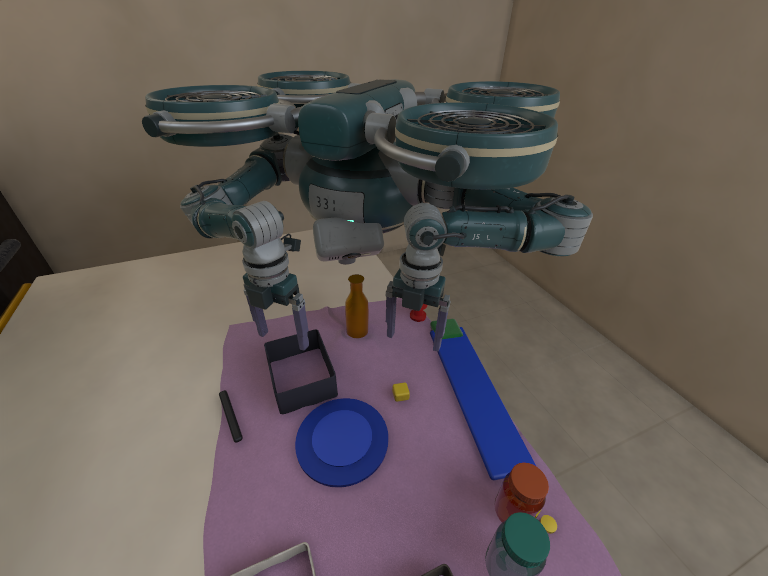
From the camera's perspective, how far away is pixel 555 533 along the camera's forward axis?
590 millimetres

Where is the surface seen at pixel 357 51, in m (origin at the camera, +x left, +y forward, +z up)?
(0.142, 1.897, 1.264)

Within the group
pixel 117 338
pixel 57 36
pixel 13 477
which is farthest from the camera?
pixel 57 36

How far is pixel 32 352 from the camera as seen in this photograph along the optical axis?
0.900m

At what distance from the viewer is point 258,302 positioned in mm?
564

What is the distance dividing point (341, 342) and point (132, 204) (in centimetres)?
166.1

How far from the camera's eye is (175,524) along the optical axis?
596 millimetres

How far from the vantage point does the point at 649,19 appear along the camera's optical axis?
1.462 metres

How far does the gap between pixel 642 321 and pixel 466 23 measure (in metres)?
1.889

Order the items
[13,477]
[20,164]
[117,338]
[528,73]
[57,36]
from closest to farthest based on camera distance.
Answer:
[13,477], [117,338], [57,36], [20,164], [528,73]

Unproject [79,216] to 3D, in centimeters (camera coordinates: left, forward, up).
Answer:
(156.6, 182.4, 36.8)

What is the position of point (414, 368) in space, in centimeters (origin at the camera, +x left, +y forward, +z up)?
(-7.5, 87.1, -19.8)

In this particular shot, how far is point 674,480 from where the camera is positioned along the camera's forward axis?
136.7 centimetres

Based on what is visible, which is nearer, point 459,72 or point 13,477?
point 13,477

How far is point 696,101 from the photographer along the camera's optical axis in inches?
54.28

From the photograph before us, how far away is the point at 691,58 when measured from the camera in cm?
136.4

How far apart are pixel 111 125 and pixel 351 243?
5.559 feet

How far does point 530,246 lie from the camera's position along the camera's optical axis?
52.2 cm

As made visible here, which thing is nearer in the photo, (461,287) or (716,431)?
(716,431)

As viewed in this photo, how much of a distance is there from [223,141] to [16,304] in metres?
0.975

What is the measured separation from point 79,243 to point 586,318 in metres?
2.850

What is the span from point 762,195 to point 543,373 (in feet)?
3.508

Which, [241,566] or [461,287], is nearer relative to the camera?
[241,566]
